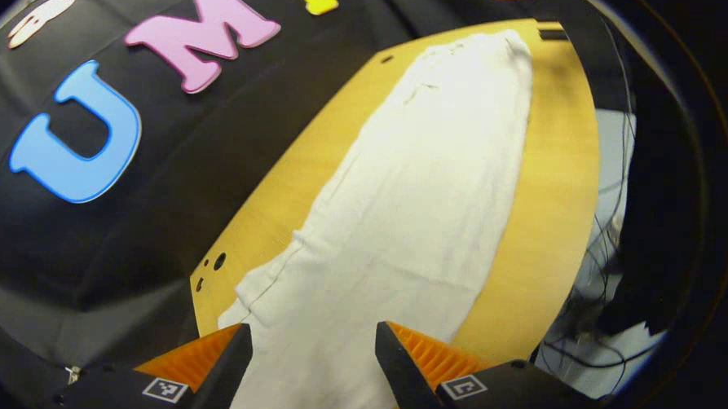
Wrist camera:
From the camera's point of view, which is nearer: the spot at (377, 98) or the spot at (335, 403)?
spot at (335, 403)
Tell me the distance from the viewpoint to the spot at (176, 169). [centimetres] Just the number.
52.1
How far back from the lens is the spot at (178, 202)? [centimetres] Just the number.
55.3
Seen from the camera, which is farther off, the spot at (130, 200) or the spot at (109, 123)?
spot at (130, 200)
